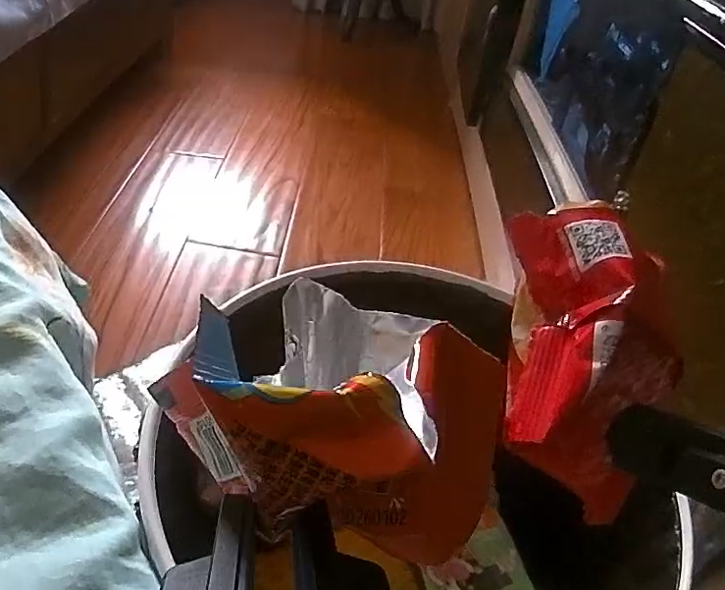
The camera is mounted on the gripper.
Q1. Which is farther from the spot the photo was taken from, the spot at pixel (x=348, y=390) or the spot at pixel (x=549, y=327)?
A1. the spot at pixel (x=549, y=327)

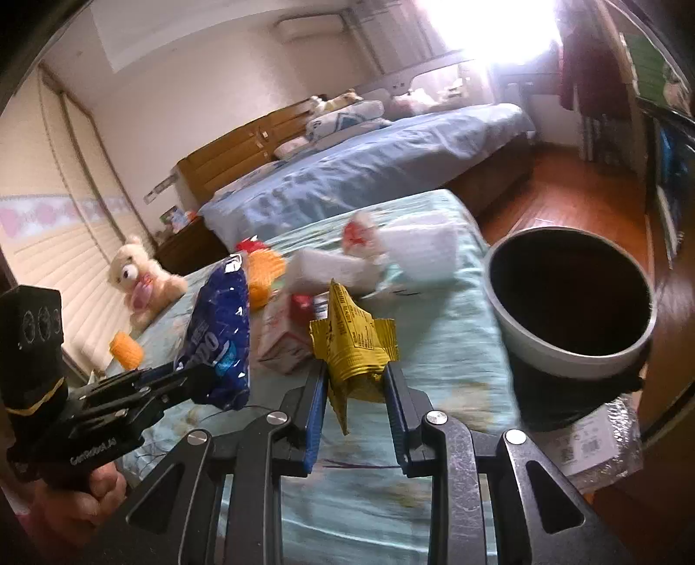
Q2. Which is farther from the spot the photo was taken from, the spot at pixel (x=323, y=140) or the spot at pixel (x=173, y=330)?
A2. the spot at pixel (x=323, y=140)

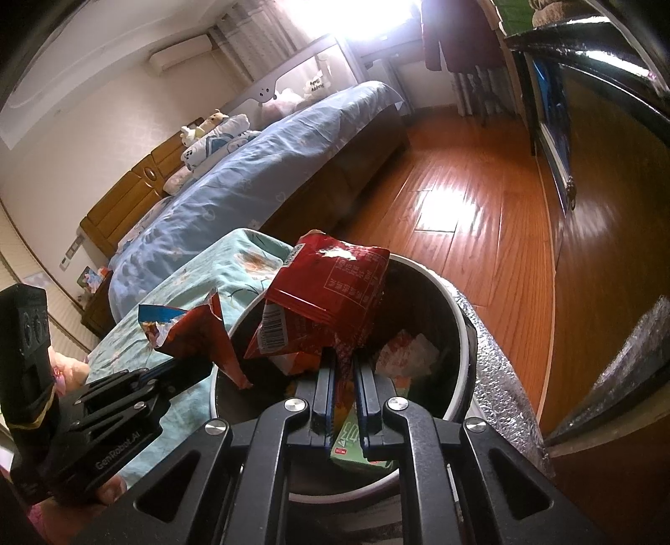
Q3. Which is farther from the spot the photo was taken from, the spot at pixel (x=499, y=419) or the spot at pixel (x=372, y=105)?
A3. the spot at pixel (x=372, y=105)

